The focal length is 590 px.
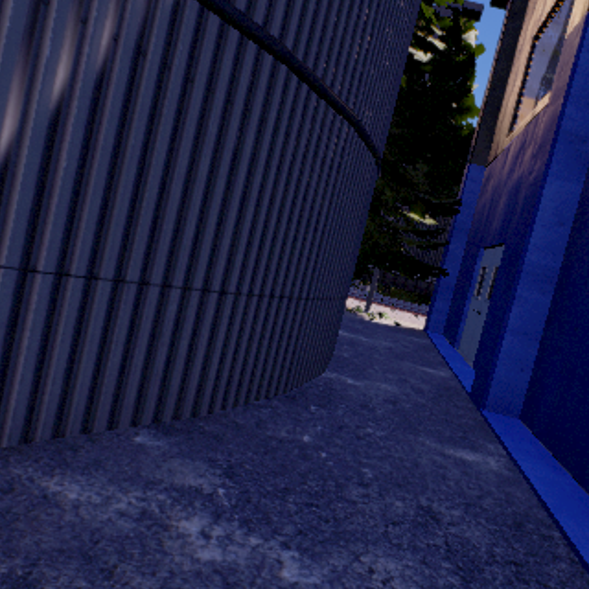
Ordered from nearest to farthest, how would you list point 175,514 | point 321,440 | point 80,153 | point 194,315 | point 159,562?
point 159,562, point 175,514, point 80,153, point 194,315, point 321,440

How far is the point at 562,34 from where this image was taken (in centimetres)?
1100

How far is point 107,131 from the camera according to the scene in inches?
139

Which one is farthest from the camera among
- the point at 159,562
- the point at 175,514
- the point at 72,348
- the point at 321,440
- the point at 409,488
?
the point at 321,440

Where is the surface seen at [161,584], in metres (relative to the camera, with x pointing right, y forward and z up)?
(-0.51, 2.43, -1.16)

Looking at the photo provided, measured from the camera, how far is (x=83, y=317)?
368 centimetres

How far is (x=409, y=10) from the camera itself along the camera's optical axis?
22.7ft

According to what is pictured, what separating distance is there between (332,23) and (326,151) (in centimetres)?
106

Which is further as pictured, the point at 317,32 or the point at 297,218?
the point at 297,218

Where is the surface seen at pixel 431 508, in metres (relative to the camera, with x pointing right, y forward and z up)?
(0.91, 3.70, -1.41)

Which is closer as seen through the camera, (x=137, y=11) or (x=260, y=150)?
(x=137, y=11)

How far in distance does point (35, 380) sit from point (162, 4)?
2.23 m

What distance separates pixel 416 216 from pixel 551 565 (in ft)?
49.9

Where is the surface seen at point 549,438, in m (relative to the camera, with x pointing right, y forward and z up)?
(2.67, 5.73, -1.51)

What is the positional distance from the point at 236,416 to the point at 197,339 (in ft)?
2.63

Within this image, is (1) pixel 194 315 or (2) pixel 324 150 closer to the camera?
(1) pixel 194 315

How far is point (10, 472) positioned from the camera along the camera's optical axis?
3191mm

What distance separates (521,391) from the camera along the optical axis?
6.99 metres

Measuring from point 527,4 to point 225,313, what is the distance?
15.9 m

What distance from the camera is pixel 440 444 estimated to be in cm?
528

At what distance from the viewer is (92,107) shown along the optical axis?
11.2 ft

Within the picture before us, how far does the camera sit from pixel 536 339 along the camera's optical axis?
6.94 metres

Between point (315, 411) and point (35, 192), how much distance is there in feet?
10.3
